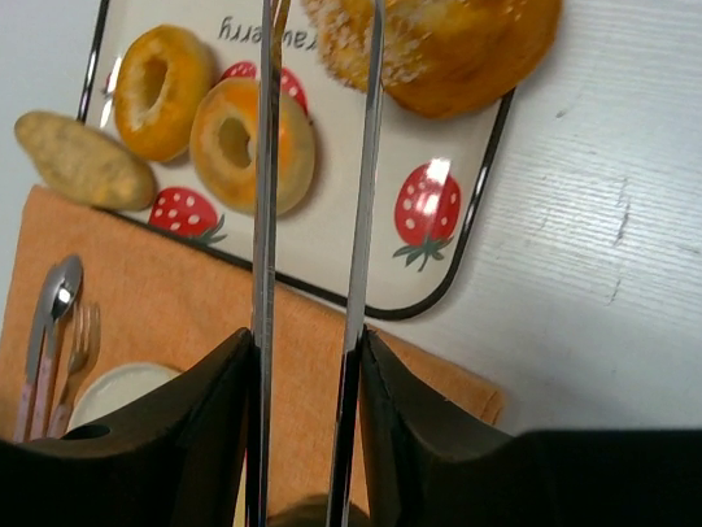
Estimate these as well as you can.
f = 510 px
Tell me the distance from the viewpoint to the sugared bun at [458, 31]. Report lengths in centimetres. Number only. 22.3
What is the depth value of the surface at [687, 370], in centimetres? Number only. 25.8
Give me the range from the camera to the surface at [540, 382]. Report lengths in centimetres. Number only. 28.6
